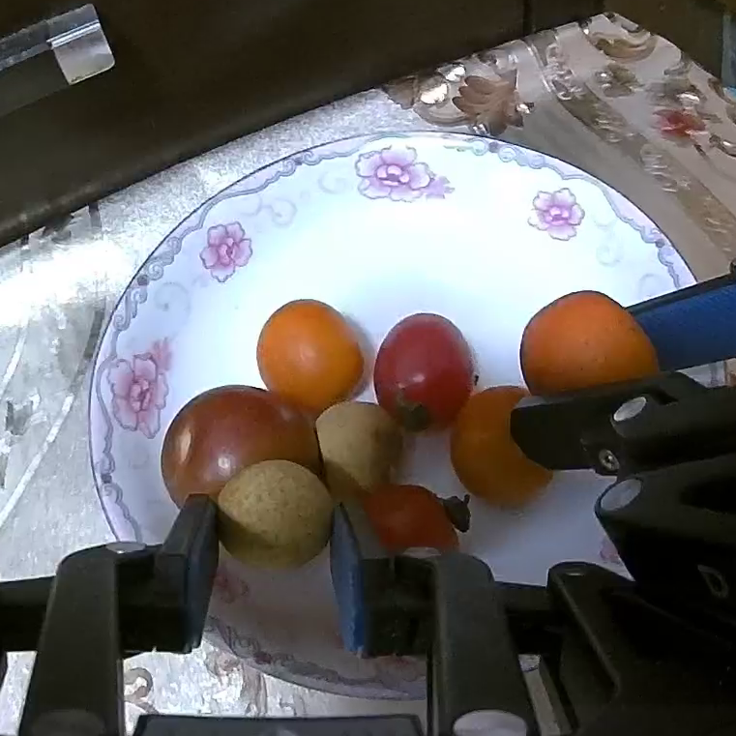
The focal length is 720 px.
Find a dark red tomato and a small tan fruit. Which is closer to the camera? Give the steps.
Dark red tomato: at (424, 368), depth ≈ 19.0 cm
Small tan fruit: at (273, 507), depth ≈ 14.7 cm
Compare the depths: 14.7 < 19.0
Closer: small tan fruit
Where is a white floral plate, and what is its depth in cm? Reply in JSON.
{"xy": [466, 228], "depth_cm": 23.6}
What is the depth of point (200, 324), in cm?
23.3
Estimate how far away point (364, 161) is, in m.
0.24
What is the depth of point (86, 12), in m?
0.22
